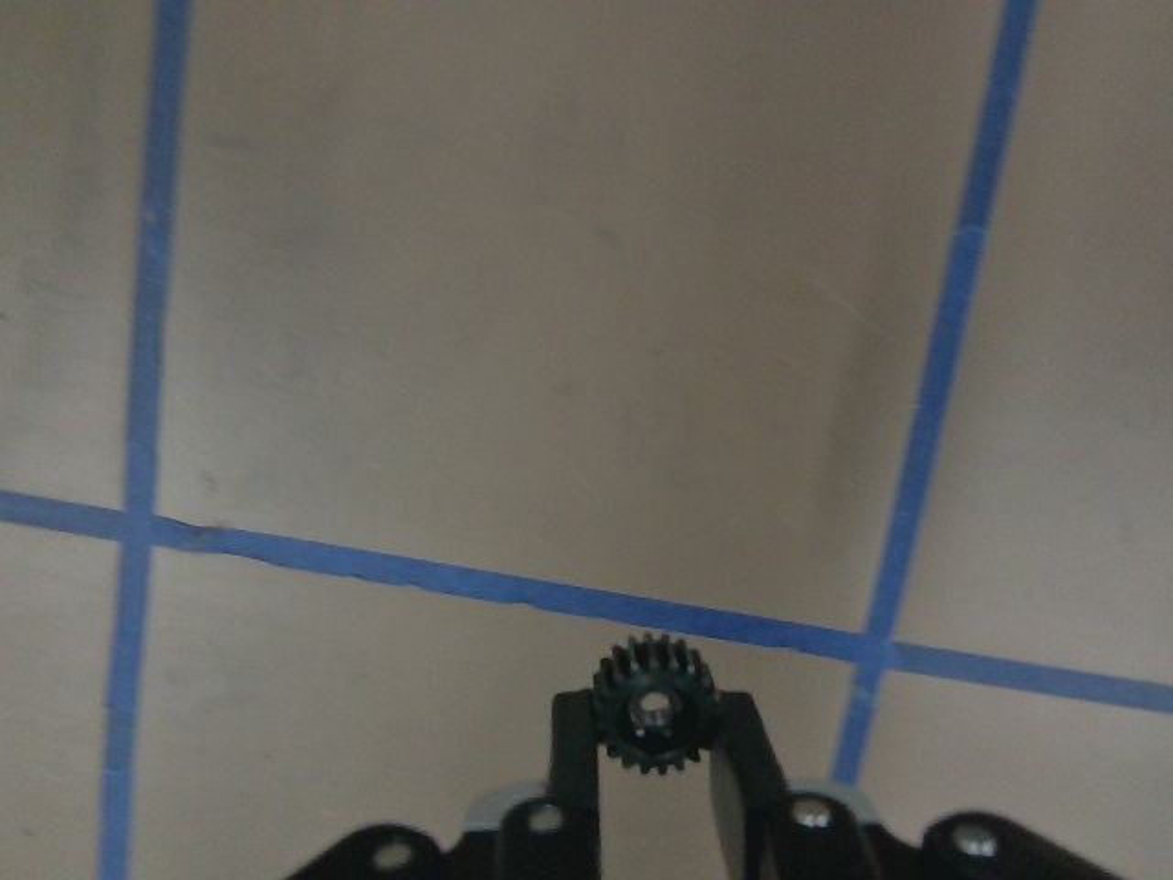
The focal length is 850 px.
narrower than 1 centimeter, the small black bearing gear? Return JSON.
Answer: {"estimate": false}
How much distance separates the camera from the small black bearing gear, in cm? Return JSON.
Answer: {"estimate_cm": 15.2}
